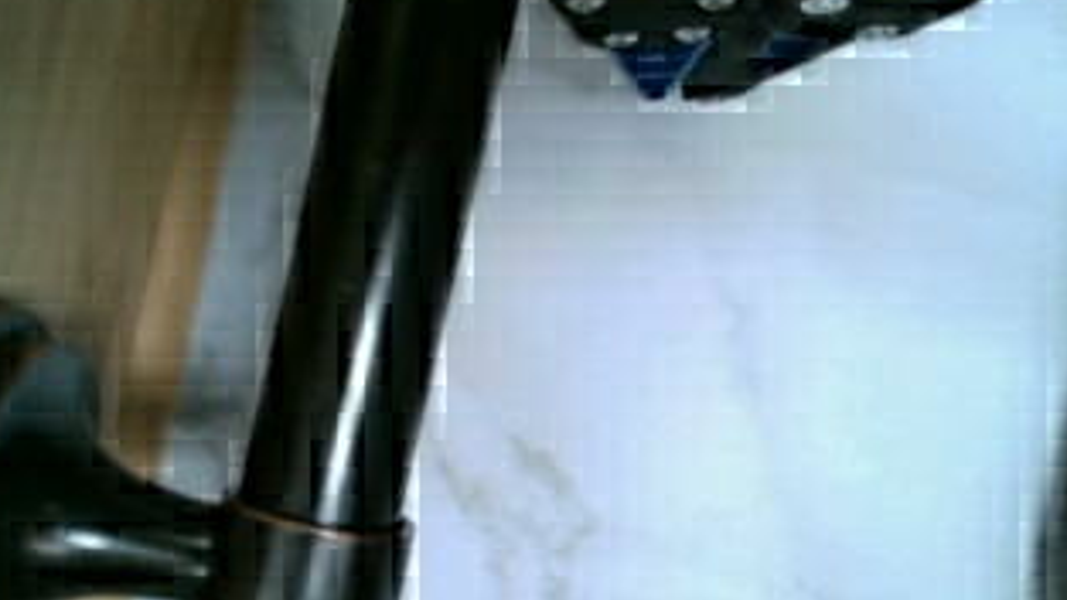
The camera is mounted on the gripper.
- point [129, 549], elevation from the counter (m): 0.091
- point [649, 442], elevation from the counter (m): 0.000
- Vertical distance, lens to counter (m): 0.215
